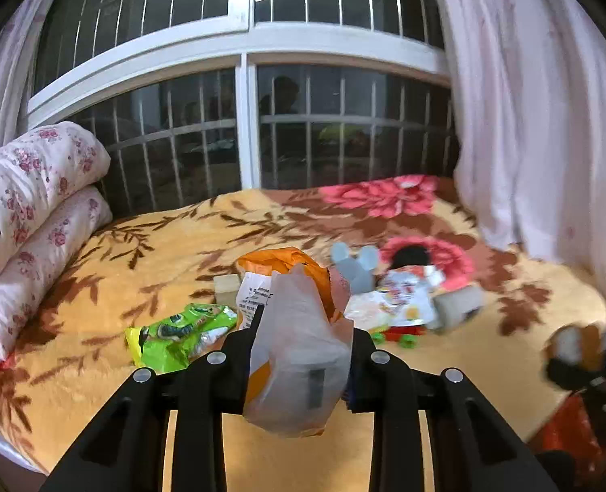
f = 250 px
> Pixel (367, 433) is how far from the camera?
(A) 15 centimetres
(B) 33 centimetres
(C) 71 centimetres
A
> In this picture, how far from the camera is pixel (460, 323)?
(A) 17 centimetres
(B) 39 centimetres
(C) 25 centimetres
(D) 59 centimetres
C
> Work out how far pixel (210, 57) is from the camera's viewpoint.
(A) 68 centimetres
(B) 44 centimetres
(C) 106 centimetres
B
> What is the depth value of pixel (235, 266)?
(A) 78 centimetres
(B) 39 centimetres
B
